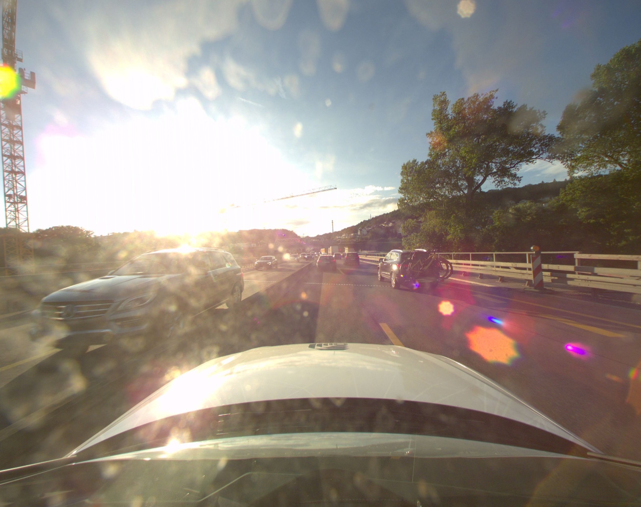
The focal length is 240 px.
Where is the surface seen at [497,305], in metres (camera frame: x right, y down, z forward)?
(4.63, 1.41, 6.42)

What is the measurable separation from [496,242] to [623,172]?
15.4 metres

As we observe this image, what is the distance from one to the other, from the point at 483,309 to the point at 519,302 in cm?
147

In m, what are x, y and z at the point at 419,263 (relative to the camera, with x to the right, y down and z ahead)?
(3.18, 0.37, 8.12)

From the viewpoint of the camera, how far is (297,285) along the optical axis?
11.7m

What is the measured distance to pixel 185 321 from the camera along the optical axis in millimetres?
4738

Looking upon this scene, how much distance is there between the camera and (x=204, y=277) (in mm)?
5388

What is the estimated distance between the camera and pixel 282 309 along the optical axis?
671cm

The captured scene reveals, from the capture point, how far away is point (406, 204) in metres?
41.3

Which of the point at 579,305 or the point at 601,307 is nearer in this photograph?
the point at 601,307

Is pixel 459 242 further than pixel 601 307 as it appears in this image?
Yes

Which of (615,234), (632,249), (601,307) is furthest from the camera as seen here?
(615,234)

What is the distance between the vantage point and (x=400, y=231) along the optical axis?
4642 cm

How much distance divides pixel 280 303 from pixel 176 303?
10.9 ft

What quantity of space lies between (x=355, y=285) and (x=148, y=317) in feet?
27.0

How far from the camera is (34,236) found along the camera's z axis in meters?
40.7

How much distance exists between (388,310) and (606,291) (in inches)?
259

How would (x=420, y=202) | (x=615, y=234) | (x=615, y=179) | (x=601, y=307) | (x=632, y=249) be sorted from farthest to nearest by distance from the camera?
1. (x=420, y=202)
2. (x=615, y=179)
3. (x=615, y=234)
4. (x=632, y=249)
5. (x=601, y=307)

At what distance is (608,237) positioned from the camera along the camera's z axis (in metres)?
26.2

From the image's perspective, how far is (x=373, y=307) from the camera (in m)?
6.74

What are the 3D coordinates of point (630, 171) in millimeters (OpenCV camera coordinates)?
(36076, -9364, 28292)

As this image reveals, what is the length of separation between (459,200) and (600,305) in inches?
1376

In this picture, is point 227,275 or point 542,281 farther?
point 542,281
